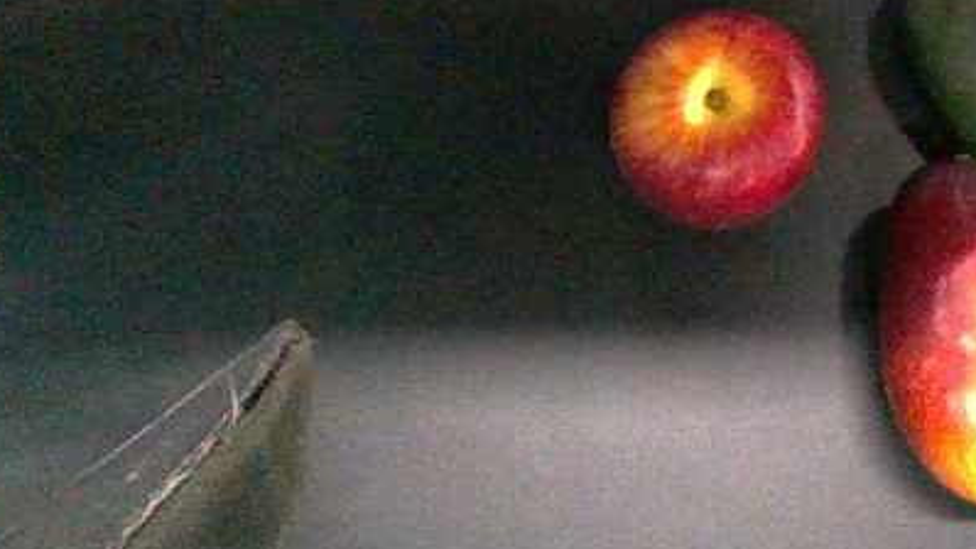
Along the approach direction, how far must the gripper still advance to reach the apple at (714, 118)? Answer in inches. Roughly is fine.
9
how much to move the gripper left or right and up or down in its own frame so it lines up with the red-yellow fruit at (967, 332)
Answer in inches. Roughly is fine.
4 right, 6 down
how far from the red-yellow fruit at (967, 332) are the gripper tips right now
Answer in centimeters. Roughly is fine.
26
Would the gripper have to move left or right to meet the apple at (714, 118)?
right
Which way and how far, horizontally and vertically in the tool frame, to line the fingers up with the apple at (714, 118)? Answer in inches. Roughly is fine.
1 right, 4 down
